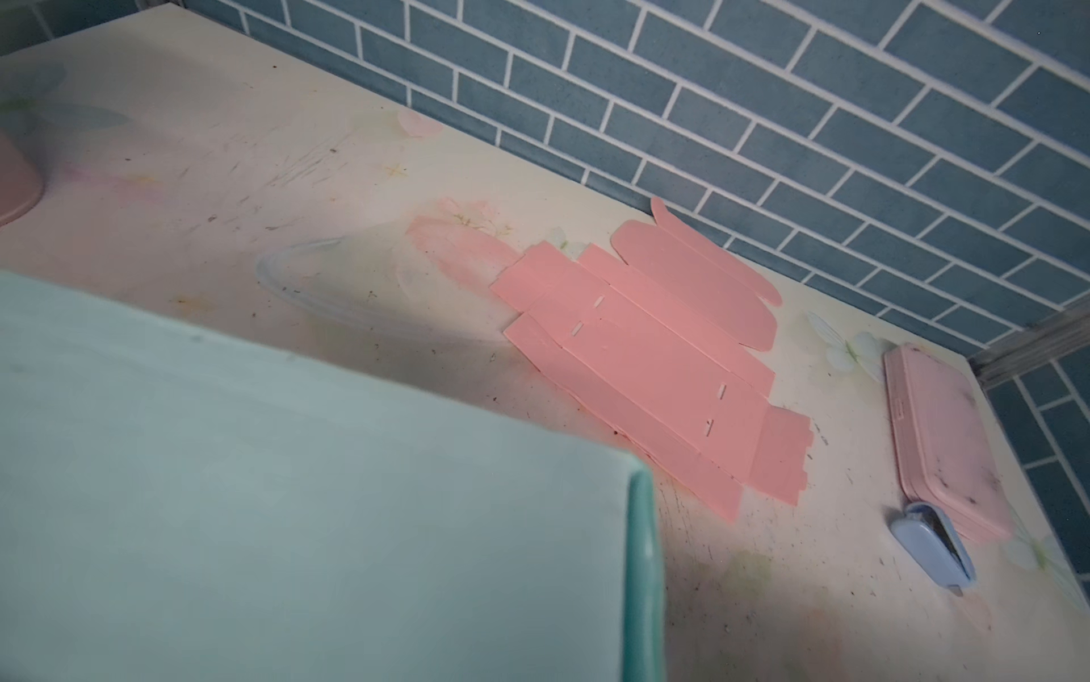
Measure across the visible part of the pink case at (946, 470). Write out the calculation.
True size ≈ 20.3 cm
Edges: (908, 345), (967, 539)
Size in the image = √((967 − 908)² + (539 − 345)²) = 203 px
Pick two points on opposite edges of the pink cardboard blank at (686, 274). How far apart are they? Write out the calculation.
True size ≈ 21.5 cm
Edges: (618, 228), (774, 335)
Size in the image = √((774 − 618)² + (335 − 228)²) = 189 px
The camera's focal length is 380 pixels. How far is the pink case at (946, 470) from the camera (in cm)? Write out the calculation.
Distance from the camera = focal length × true size / size in the image = 380 × 20.3 / 203 = 38.0 cm
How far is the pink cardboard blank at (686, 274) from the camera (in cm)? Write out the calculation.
Distance from the camera = focal length × true size / size in the image = 380 × 21.5 / 189 = 43.2 cm
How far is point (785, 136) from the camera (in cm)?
43.2
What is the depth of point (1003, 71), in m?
0.356
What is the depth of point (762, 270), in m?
0.513
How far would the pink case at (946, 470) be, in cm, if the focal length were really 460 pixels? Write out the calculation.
Distance from the camera = focal length × true size / size in the image = 460 × 20.3 / 203 = 46.0 cm
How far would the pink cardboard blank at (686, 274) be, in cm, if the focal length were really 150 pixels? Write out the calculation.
Distance from the camera = focal length × true size / size in the image = 150 × 21.5 / 189 = 17.1 cm
